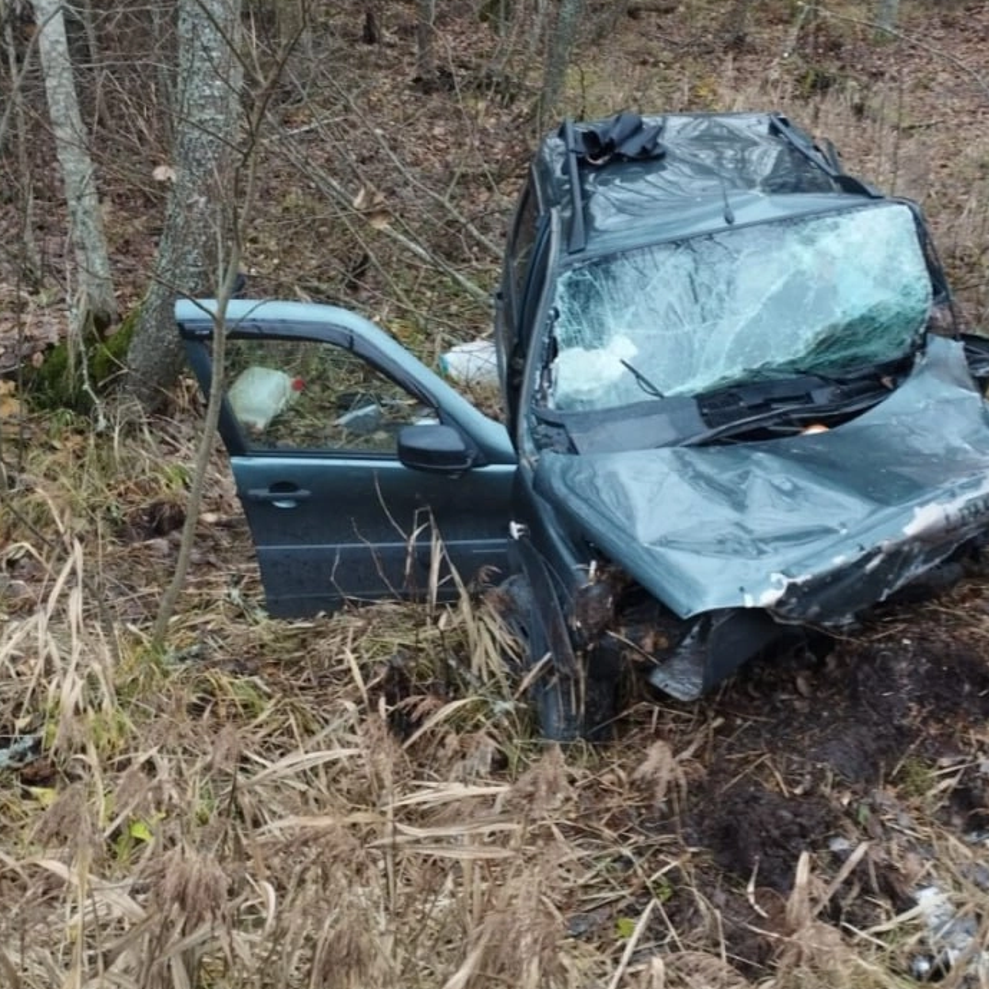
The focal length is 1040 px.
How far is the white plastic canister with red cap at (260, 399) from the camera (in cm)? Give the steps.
Endpoints: (285, 372), (241, 426)
True size ≈ 24.8 cm
Size in pixels = √((285 − 241)² + (426 − 372)²) = 70 px
Depth = focal length × true size / size in pixels = 1040 × 24.8 / 70 = 368.5 cm
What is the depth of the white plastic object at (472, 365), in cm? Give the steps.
Endpoints: (438, 361), (497, 361)
True size ≈ 29.9 cm
Size in pixels = 497 − 438 = 59 px
Depth = focal length × true size / size in pixels = 1040 × 29.9 / 59 = 527.1 cm
